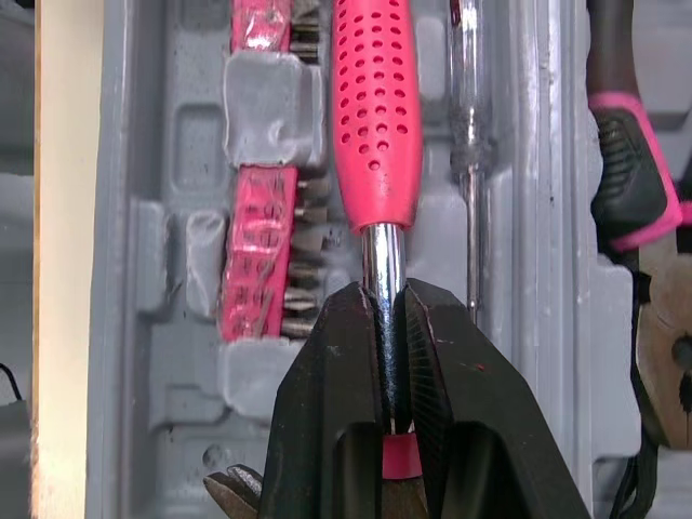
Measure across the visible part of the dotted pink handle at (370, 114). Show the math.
Physical size ≈ 2.2 cm
Edges: (335, 116), (420, 113)
Apparent size = √((420 − 335)² + (116 − 113)²) = 85 px
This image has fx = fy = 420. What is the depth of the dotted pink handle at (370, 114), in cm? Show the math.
Depth = focal length × physical size / apparent size = 420 × 2.2 / 85 = 10.9 cm
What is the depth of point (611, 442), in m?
0.110
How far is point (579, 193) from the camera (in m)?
0.113
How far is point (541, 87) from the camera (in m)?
0.112
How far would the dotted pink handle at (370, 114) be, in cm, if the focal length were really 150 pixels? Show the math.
Depth = focal length × physical size / apparent size = 150 × 2.2 / 85 = 3.9 cm
